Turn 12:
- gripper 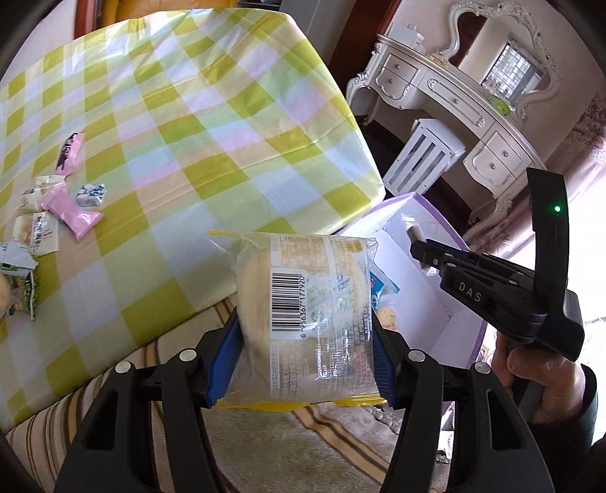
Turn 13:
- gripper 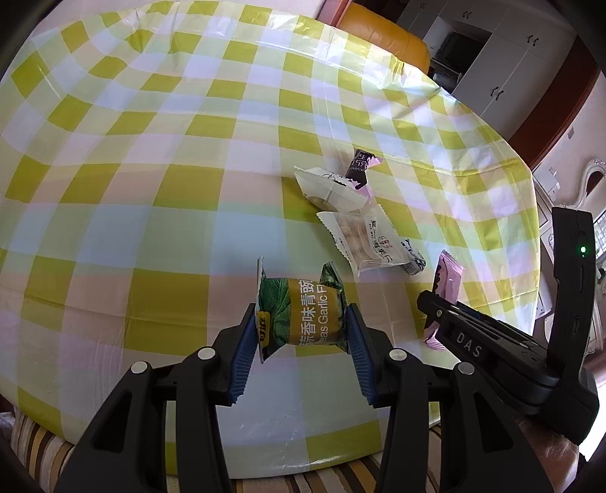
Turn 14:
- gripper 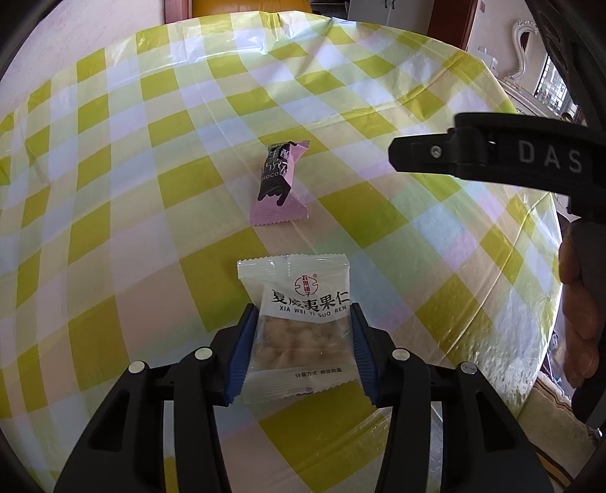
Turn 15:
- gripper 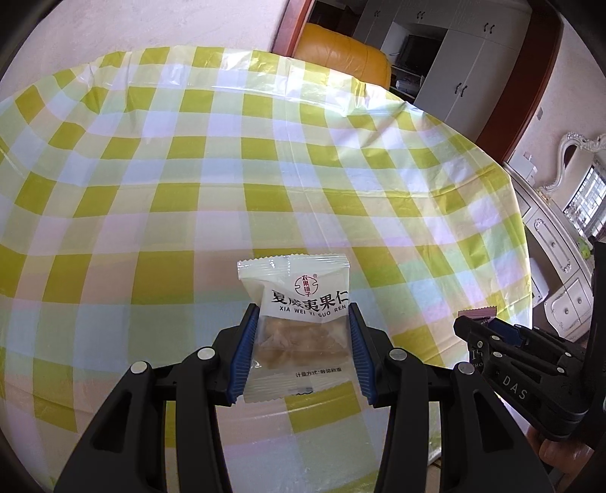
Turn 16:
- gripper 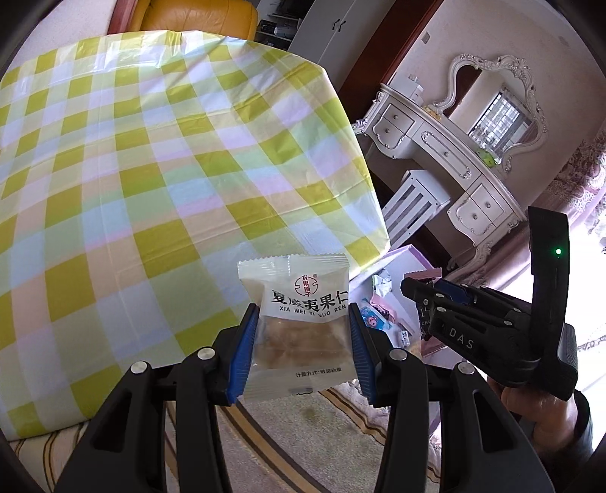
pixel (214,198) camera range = 260 mm
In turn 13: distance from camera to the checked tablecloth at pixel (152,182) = 171 mm
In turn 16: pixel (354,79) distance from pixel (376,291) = 1537 mm
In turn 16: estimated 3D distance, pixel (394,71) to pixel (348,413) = 1752 mm
